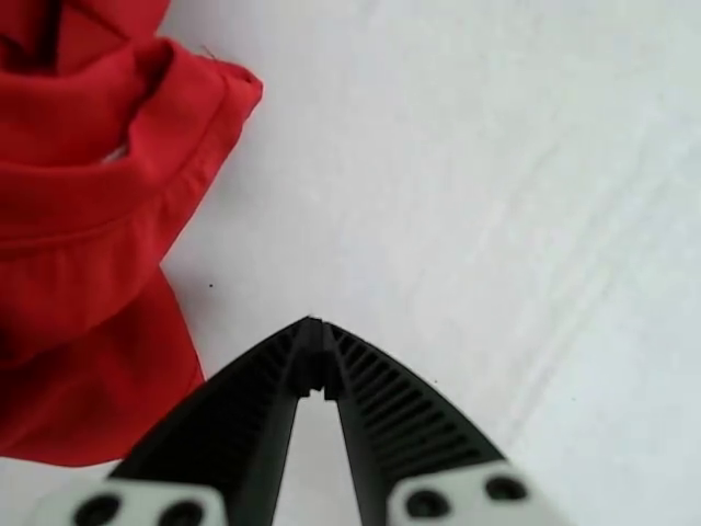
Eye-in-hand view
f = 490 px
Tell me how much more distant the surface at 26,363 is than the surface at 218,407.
Around 1.4 inches

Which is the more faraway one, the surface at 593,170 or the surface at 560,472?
The surface at 560,472

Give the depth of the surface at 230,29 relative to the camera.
Around 5.2 inches

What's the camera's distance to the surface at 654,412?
Around 7.3 inches

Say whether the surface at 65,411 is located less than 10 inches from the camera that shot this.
Yes

